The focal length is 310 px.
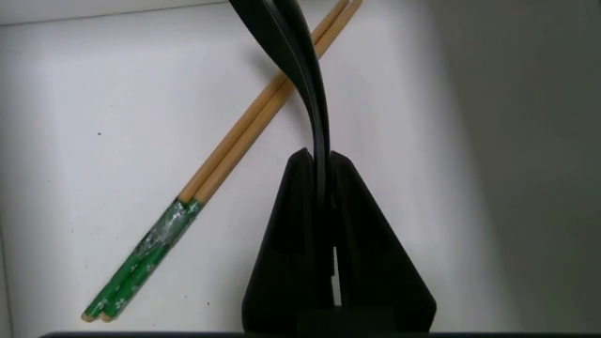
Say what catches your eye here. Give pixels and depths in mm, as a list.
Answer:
- black spoon [292, 56]: 112 mm

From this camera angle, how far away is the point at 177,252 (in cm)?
17.4

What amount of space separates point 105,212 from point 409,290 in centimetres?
16.9

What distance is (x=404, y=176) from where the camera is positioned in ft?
0.639

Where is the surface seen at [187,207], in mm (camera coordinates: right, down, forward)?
(-62, 23, 173)

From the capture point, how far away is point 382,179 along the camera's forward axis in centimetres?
19.3

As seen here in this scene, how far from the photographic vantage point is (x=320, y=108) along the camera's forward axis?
0.112 meters

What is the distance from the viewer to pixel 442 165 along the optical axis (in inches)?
7.81

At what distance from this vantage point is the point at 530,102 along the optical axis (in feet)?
0.684

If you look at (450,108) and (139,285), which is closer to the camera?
(139,285)

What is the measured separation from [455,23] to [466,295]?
0.599 ft

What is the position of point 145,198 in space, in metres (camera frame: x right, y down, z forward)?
(-0.088, 0.018, 0.175)

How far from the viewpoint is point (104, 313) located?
0.160 meters

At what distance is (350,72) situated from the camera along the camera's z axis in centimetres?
19.9

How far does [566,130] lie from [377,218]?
208 mm

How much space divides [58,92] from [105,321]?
132 mm
